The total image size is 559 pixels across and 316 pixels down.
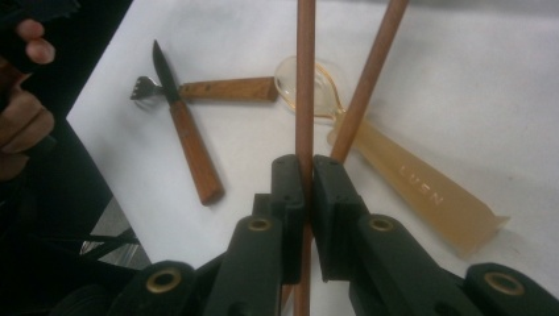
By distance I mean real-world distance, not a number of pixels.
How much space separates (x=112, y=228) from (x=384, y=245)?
164.7 centimetres

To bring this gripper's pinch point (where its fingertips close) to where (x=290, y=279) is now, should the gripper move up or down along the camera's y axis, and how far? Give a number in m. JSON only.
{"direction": "down", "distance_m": 0.026}

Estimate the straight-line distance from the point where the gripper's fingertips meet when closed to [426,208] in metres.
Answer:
0.05

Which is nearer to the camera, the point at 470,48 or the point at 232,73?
the point at 470,48

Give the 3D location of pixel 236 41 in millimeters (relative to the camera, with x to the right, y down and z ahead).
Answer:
(-34, -93, 229)

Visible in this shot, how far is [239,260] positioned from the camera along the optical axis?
0.06 meters

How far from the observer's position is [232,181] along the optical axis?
186mm

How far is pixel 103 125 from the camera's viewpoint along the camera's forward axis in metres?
0.33

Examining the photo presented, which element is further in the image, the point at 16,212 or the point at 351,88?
the point at 16,212

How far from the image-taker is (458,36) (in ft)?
0.42

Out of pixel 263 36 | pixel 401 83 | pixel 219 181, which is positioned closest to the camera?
pixel 401 83

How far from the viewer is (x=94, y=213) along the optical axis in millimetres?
1314

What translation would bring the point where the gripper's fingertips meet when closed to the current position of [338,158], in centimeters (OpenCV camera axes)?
(1.7, -0.6, 1.5)

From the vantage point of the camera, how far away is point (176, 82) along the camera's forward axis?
26.5 centimetres

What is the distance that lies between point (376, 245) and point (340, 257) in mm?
17

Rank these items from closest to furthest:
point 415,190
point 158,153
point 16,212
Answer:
1. point 415,190
2. point 158,153
3. point 16,212

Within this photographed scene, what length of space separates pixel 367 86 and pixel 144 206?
20.0cm

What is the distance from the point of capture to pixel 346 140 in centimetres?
12.6

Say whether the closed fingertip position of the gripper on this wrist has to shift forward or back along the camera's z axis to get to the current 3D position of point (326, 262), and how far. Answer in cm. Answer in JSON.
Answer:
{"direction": "back", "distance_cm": 3.5}

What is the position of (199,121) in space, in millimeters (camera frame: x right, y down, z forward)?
(-62, -29, 226)

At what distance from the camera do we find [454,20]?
0.434 feet

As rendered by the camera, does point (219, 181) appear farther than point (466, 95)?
Yes

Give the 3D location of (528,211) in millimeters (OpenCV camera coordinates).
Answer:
(86, 18, 98)

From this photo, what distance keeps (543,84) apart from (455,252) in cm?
7.0

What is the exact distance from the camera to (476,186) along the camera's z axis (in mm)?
109

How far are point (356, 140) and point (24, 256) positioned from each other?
1.267ft

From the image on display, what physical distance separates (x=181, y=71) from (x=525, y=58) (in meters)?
0.25
